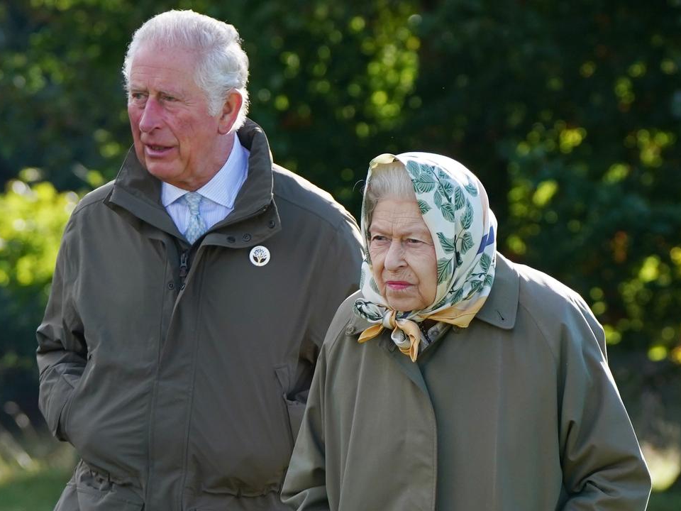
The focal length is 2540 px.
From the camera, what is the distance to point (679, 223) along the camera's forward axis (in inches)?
694

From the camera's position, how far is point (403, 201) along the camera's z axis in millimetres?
4861

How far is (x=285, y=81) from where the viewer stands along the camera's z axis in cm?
1981

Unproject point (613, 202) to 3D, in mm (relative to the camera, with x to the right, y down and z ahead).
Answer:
(1866, -361, 17367)

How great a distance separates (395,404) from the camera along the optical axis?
497 cm

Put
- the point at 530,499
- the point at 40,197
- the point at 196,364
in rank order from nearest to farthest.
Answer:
the point at 530,499 < the point at 196,364 < the point at 40,197

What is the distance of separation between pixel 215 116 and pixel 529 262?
13.6m

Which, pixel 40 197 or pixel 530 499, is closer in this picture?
pixel 530 499

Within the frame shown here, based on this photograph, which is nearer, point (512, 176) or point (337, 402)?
point (337, 402)

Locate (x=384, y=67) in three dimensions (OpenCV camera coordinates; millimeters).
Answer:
(390, -1685, 22741)

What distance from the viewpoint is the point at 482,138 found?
21.3m

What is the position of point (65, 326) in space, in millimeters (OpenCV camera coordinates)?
(-744, 191, 6870)

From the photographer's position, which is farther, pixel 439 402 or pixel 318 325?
pixel 318 325

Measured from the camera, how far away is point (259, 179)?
6560 mm

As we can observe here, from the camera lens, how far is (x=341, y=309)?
5403 millimetres

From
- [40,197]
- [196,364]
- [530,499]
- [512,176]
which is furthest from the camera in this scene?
[40,197]

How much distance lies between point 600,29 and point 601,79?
0.41 m

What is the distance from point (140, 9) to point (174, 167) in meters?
13.3

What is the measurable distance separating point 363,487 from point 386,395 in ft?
0.62

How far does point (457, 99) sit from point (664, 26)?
75.2 inches

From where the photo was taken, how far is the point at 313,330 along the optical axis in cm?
643

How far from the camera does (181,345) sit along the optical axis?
20.8ft

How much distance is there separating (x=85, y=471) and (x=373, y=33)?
1531 cm
